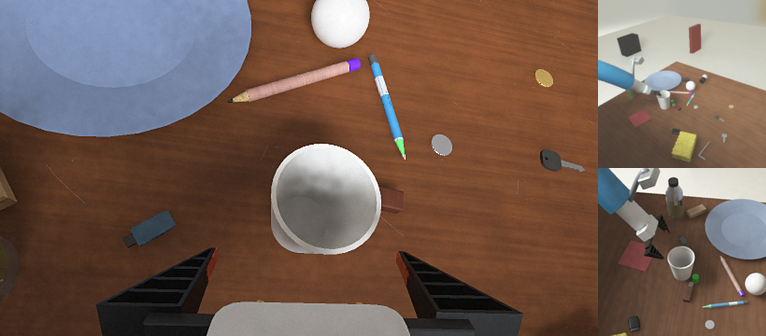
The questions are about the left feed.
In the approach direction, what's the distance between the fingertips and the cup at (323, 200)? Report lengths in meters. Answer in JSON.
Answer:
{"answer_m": 0.11}
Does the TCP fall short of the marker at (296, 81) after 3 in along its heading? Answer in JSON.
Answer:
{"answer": true}
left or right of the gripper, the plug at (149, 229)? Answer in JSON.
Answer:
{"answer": "left"}
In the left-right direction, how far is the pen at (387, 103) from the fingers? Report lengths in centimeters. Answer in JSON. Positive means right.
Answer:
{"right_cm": 8}
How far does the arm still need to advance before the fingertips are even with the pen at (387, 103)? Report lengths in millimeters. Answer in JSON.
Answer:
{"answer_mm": 188}
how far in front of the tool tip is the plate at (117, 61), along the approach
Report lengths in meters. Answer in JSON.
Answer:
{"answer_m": 0.16}
